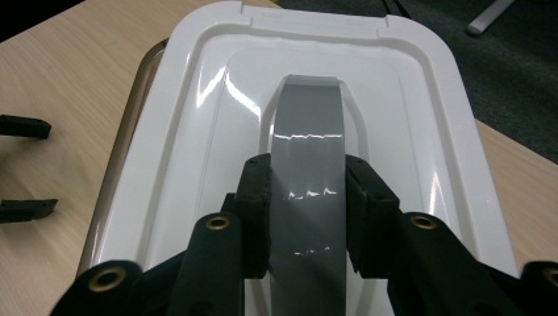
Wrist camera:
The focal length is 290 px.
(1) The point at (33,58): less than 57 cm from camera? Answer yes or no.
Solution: yes
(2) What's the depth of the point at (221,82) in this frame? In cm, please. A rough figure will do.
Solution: ~17 cm
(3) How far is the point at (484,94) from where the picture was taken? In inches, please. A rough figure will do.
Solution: ~46 in
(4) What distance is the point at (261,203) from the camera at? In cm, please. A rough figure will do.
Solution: ~7 cm
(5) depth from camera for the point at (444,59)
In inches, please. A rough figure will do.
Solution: ~7 in
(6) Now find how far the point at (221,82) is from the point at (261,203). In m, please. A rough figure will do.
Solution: ~0.11 m
